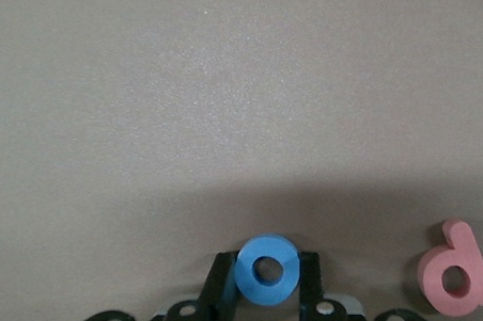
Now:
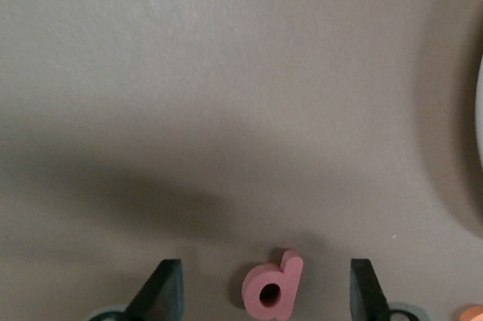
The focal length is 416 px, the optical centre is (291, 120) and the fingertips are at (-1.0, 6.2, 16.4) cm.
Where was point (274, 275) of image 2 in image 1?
[445, 256]
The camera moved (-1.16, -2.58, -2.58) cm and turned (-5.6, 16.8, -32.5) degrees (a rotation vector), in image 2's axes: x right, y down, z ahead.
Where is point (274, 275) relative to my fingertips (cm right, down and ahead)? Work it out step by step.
Match in image 1: (445, 256)
Lens distortion: small
With the camera's turn undone = (445, 256) rotated by (5.6, -16.8, 32.5) degrees = (242, 234)
Disparity in y = 234 − 275 = -41 px
Pixels from centre = 234 − 120 = 114 px
Depth = (focal length × move down − pixels from centre × move ahead) / disparity = (416 × (-2.58) − 114 × (-2.58)) / (-41) = (-1073.28 − (-294.12)) / (-41) = -779.16 / (-41) = 19.0 cm
Right of the camera = (x − centre x) × depth / focal length = (274 − 291) × 19.0 / 416 = -0.8 cm
Down from the camera = (y − centre y) × depth / focal length = (275 − 120) × 19.0 / 416 = 7.1 cm
From the fingertips = (right, down, depth) − fingertips = (-0.8, 7.1, 19.0) − (-1.0, 6.2, 16.4) = (0.2, 0.9, 2.6) cm
Between the fingers? no
